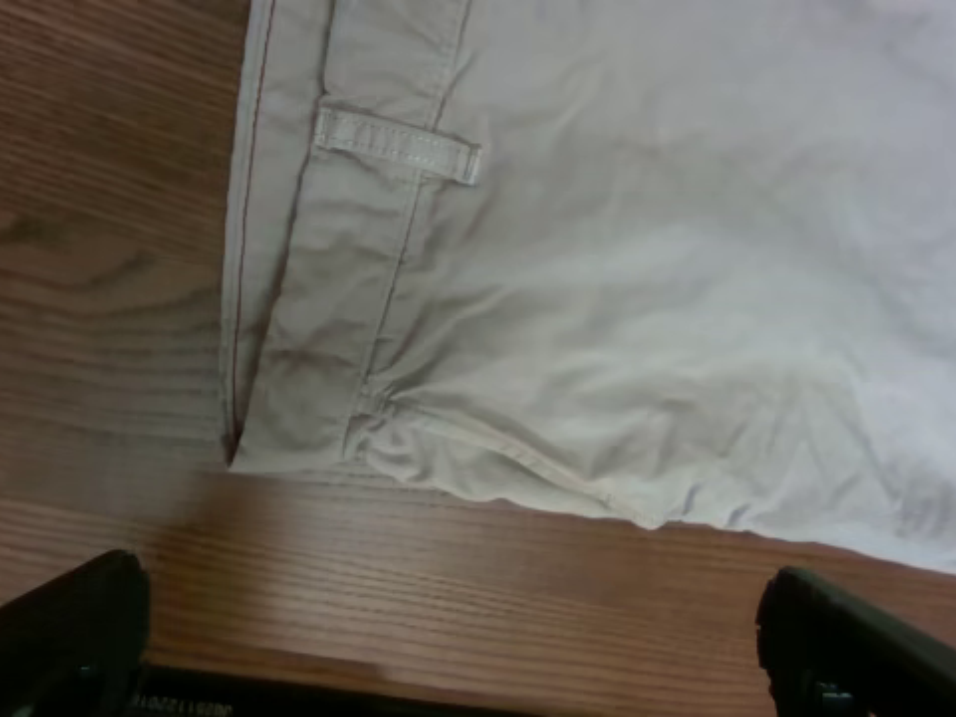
In the gripper's forward direction, the gap from the tips to the cloth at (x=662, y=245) measures 6.6 inches.
In the left-right direction, the cloth is displaced from the claw by 3.0 inches right.
